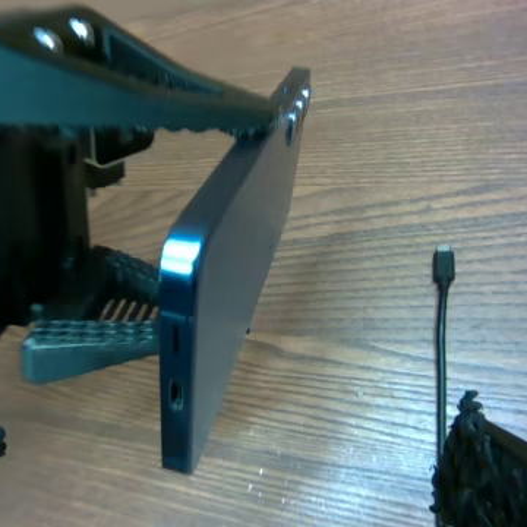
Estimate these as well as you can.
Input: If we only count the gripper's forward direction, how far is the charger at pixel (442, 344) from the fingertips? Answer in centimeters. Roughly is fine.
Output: 16 centimeters or so.
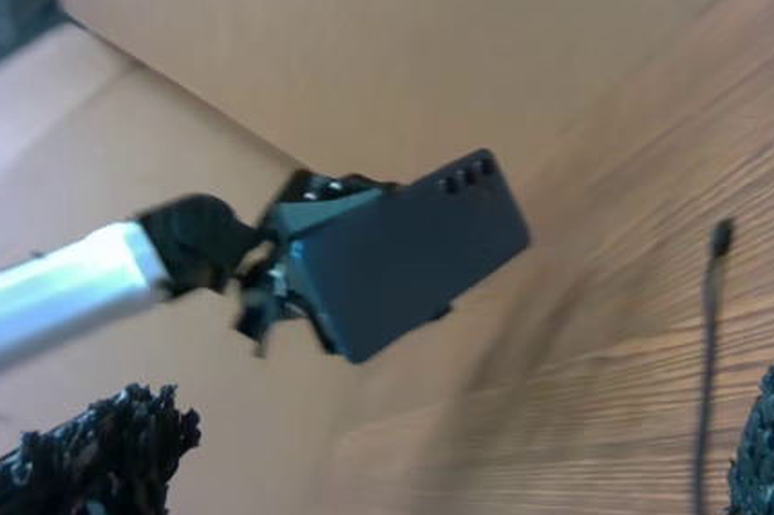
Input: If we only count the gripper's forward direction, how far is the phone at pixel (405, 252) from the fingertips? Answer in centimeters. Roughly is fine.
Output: 23 centimeters or so.
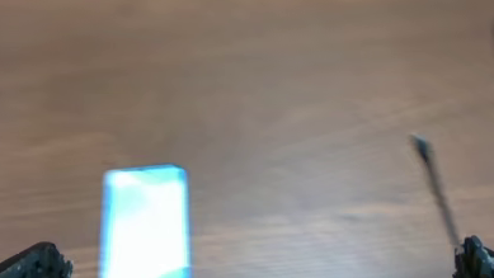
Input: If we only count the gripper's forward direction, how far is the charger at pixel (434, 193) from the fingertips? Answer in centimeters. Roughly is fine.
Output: 28 centimeters or so.
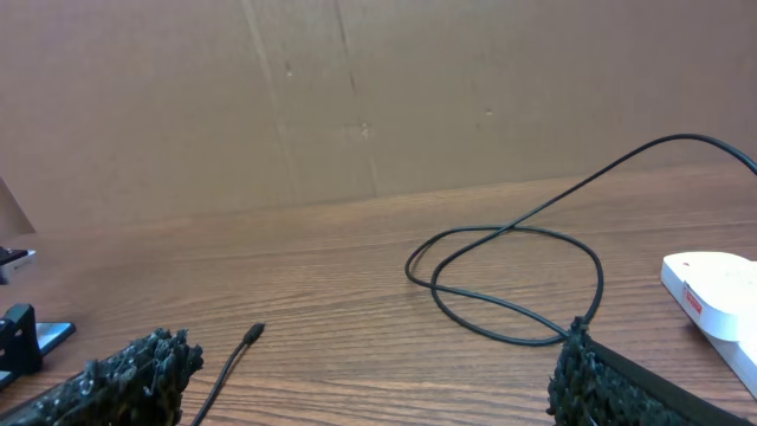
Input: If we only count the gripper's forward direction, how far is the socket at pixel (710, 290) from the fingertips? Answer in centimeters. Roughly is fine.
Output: 15 centimeters or so.
